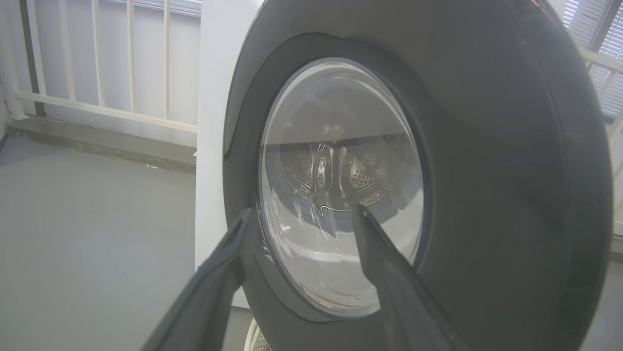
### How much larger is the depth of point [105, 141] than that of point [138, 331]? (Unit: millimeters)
728 mm.

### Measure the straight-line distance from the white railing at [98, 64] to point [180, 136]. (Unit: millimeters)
501 mm.

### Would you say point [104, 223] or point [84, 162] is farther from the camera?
Point [84, 162].

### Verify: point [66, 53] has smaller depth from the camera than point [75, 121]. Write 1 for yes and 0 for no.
1

